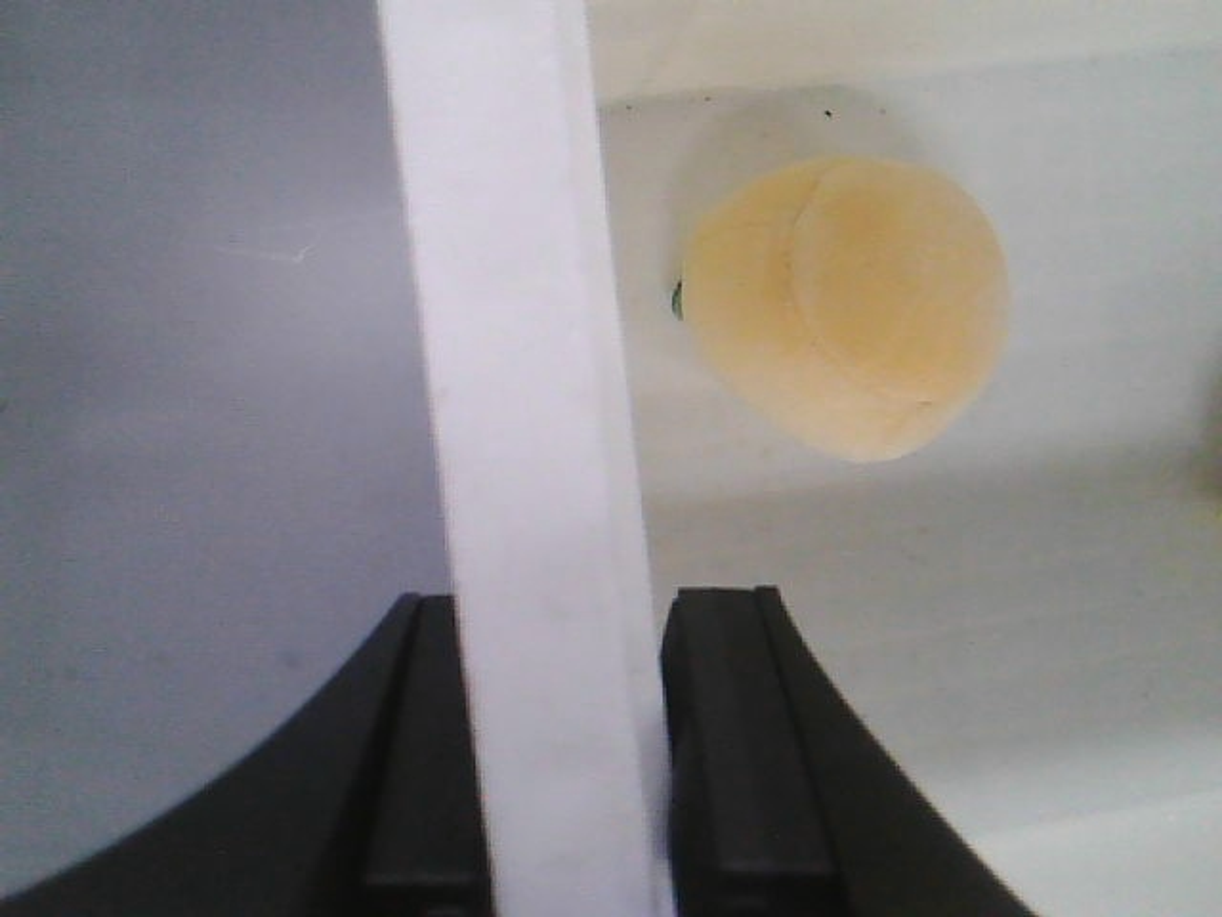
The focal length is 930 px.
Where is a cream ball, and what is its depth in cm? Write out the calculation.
Location: (848, 308)
Edge pixels: (744, 187), (963, 406)
Apparent size = sqrt((963 - 744)^2 + (406 - 187)^2) = 310 px
Physical size: about 8.2 cm
Depth = focal length * physical size / apparent size = 930 * 8.2 / 310 = 24.6 cm
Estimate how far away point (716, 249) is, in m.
0.26
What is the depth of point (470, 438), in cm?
7.9
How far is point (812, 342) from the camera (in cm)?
23.7
